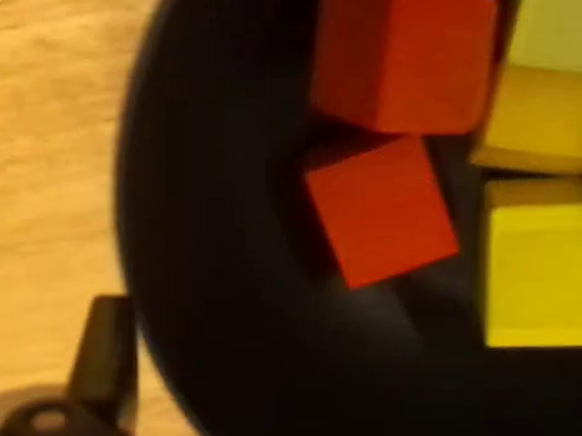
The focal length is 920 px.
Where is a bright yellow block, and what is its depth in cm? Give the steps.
Position in the image: (548, 272)
Opposite edges: (550, 179), (550, 346)
Apparent span = 346 - 179 = 167 px
Actual span ~ 3.8 cm
Depth = focal length * actual span / apparent span = 920 * 3.8 / 167 = 20.9 cm
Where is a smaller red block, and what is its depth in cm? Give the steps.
Position in the image: (384, 213)
Opposite edges: (325, 232), (440, 191)
Apparent span = sqrt((440 - 325)**2 + (232 - 191)**2) = 122 px
Actual span ~ 2.7 cm
Depth = focal length * actual span / apparent span = 920 * 2.7 / 122 = 20.4 cm
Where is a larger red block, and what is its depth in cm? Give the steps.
Position in the image: (406, 55)
Opposite edges: (314, 41), (496, 69)
Apparent span = sqrt((496 - 314)**2 + (69 - 41)**2) = 184 px
Actual span ~ 3.7 cm
Depth = focal length * actual span / apparent span = 920 * 3.7 / 184 = 18.5 cm
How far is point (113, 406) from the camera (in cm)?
12.5
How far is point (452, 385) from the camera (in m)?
0.23
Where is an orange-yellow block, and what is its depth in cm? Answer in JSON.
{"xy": [557, 119], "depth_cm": 19.5}
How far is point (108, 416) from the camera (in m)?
0.12
